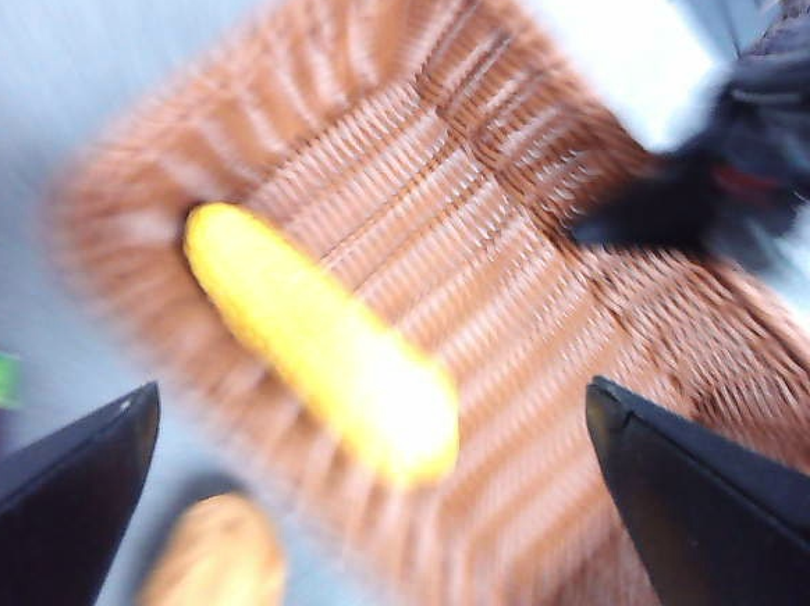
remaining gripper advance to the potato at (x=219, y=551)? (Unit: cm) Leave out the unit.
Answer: 10.3
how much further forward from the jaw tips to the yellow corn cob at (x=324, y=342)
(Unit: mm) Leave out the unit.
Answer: 138
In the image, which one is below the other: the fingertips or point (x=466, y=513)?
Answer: Point (x=466, y=513)
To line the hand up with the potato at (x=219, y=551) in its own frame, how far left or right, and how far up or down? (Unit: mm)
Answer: 68 left and 140 down
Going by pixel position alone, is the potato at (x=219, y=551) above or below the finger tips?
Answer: Below
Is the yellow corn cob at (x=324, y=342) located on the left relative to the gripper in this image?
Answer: Yes
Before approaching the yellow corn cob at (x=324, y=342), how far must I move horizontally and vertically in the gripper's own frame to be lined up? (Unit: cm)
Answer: 2.2 left and 5.6 down
